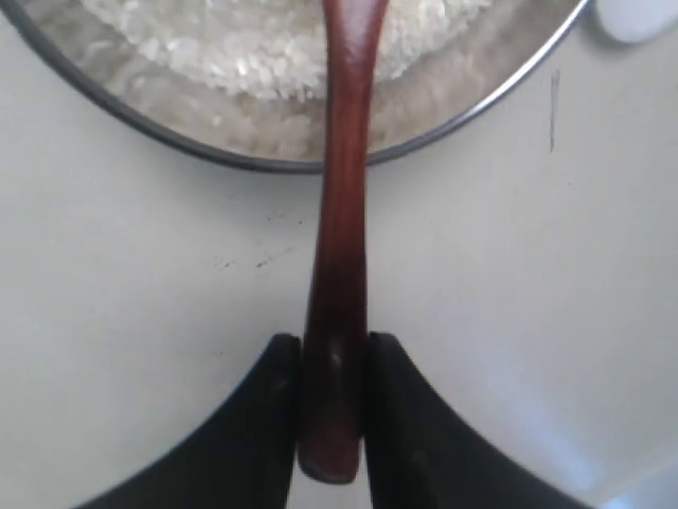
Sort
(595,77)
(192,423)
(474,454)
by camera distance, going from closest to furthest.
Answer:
1. (474,454)
2. (595,77)
3. (192,423)

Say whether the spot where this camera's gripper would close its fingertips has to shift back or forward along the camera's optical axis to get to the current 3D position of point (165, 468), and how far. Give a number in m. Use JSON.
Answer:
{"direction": "back", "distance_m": 0.053}

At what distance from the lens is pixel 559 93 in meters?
0.23

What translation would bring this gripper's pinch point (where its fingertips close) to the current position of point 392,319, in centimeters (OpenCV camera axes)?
(2.9, 1.3, 15.2)

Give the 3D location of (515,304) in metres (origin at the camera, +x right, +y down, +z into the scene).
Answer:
(0.104, 0.042, 0.308)

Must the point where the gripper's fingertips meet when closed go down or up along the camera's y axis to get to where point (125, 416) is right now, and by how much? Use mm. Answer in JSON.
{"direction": "down", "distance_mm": 51}

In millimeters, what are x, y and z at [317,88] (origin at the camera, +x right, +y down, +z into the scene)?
(-5, -38, 138)

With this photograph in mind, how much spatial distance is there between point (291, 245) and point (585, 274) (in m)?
0.20

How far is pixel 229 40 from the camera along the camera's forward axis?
123 millimetres

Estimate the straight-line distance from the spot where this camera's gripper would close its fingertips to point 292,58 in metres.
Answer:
0.08

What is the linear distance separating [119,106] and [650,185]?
0.29 m

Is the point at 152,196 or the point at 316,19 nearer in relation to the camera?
the point at 316,19

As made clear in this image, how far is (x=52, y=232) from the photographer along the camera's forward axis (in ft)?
0.58

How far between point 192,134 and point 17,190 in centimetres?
8.8

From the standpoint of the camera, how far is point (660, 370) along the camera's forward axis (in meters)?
0.45

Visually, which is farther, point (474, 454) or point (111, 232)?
point (111, 232)

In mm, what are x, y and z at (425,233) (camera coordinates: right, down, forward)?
(41, 0, 245)

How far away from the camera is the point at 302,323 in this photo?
24.8cm

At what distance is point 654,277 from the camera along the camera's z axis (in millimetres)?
353

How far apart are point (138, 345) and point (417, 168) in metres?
0.14

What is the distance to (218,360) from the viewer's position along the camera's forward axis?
0.24 m

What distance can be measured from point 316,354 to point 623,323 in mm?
343

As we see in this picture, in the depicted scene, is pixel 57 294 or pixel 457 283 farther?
pixel 457 283

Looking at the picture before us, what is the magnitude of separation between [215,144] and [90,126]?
0.239 feet

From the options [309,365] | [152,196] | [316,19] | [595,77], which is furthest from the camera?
[595,77]

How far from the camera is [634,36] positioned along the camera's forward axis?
0.21 meters

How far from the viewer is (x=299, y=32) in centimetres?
12.8
